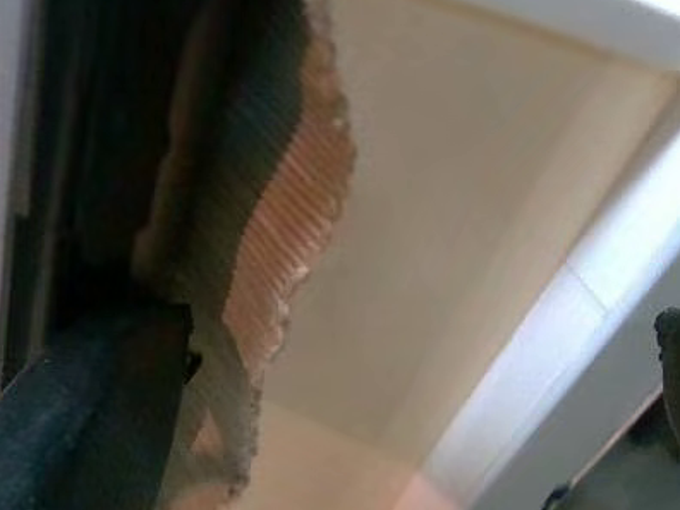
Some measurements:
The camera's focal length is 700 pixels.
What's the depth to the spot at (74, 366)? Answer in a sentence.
That's 7 centimetres.
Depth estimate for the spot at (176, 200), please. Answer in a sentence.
The depth is 9 centimetres.
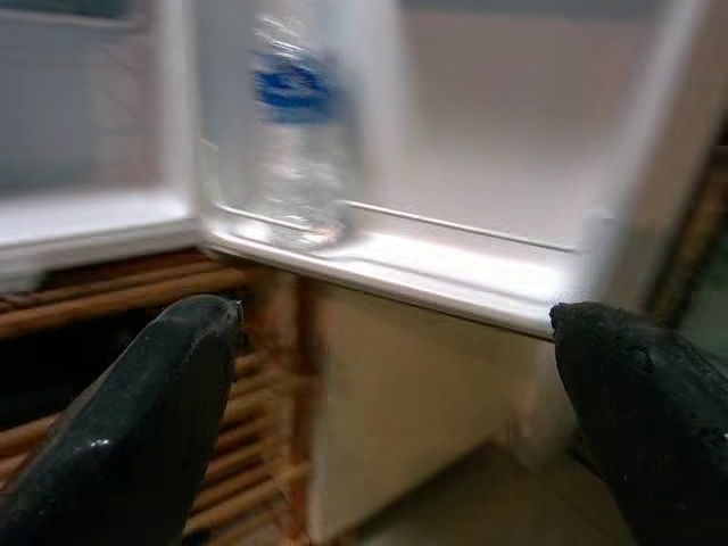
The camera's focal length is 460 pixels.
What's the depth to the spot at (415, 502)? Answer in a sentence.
That's 91 centimetres.
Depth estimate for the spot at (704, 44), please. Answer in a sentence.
The depth is 23 centimetres.
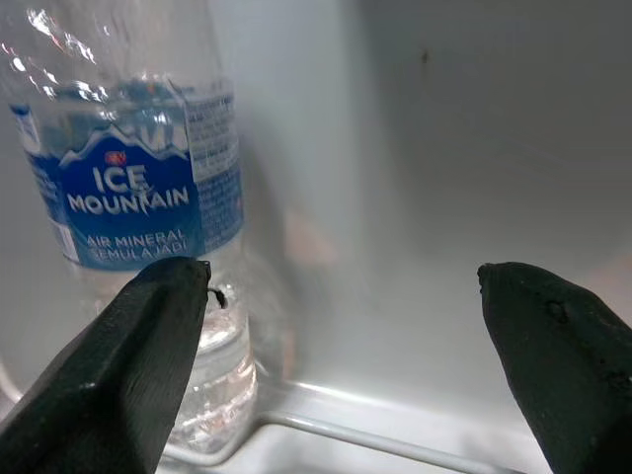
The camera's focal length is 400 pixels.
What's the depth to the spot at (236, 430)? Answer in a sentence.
That's 17 centimetres.
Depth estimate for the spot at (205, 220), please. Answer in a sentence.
The depth is 12 centimetres.
